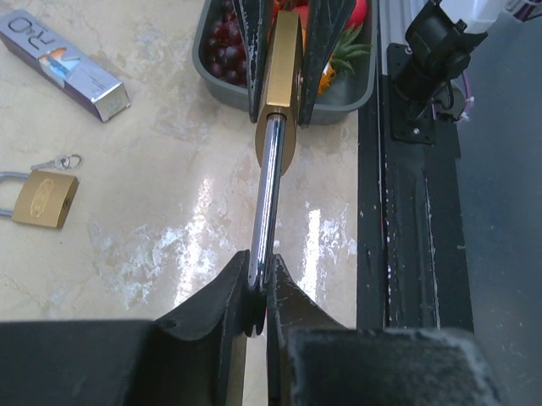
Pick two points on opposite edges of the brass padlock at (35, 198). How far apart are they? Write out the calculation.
Real size ≈ 6.5 cm
Opposite edges: (32, 224), (40, 171)
Apparent size = √((40 - 32)² + (224 - 171)²) = 54 px
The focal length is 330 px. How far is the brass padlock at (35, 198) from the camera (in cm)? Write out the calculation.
Depth = focal length × real size / apparent size = 330 × 6.5 / 54 = 39.7 cm
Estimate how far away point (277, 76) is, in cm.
13.4
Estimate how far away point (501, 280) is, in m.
0.44
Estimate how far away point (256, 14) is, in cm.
13.4
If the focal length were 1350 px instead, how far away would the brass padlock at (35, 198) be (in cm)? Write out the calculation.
Depth = focal length × real size / apparent size = 1350 × 6.5 / 54 = 162.5 cm
